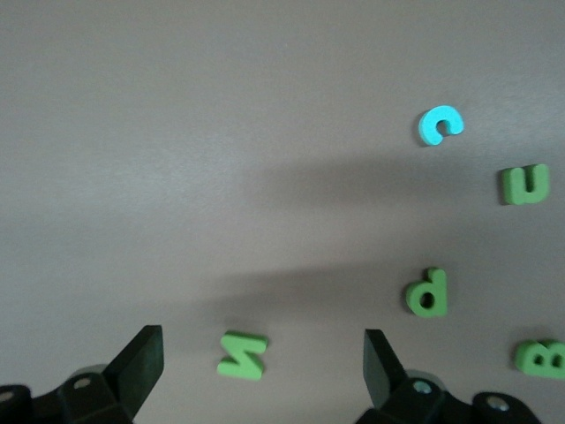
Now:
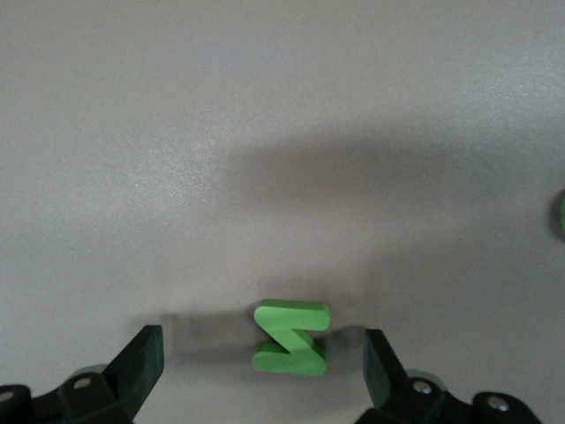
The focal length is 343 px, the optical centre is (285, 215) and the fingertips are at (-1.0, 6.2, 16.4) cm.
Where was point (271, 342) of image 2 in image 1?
[229, 358]
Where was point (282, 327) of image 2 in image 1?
[237, 349]
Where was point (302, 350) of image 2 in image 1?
[248, 364]
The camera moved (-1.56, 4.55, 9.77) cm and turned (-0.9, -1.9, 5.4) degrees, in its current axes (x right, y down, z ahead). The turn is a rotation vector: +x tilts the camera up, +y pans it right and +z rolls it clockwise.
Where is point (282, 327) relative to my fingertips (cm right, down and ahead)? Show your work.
Same point in image 1: (237, 349)
Lens distortion: small
Corrected for the turn = (237, 349) rotated by (0.9, 1.9, -5.4) degrees = (261, 346)
Disparity in x = 261 - 282 = -21 px
Pixels from centre = 261 - 285 = -24 px
Depth = (focal length * move right - pixels from centre * move ahead) / disparity = (343 * (-1.56) - (-24) * 9.77) / (-21) = (-535.08 - (-234.48)) / (-21) = -300.6 / (-21) = 14.3 cm
Right of the camera = (x - centre x) * depth / focal length = (282 - 285) * 14.3 / 343 = -0.1 cm
Down from the camera = (y - centre y) * depth / focal length = (327 - 215) * 14.3 / 343 = 4.7 cm
Offset = (right, down, depth) - fingertips = (-0.1, 4.7, 14.3) - (-1.0, 6.2, 16.4) = (0.9, -1.5, -2.1) cm
Between the fingers? maybe
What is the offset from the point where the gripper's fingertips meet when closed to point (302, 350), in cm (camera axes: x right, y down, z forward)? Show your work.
Same point in image 1: (248, 364)
Lens distortion: small
Corrected for the turn = (248, 364) rotated by (0.9, 1.9, -5.4) degrees = (273, 360)
Disparity in x = 273 - 302 = -29 px
Pixels from centre = 273 - 285 = -12 px
Depth = (focal length * move right - pixels from centre * move ahead) / disparity = (343 * (-1.56) - (-12) * 9.77) / (-29) = (-535.08 - (-117.24)) / (-29) = -417.84 / (-29) = 14.4 cm
Right of the camera = (x - centre x) * depth / focal length = (302 - 285) * 14.4 / 343 = 0.7 cm
Down from the camera = (y - centre y) * depth / focal length = (350 - 215) * 14.4 / 343 = 5.7 cm
Offset = (right, down, depth) - fingertips = (0.7, 5.7, 14.4) - (-1.0, 6.2, 16.4) = (1.7, -0.5, -2.0) cm
Between the fingers? yes
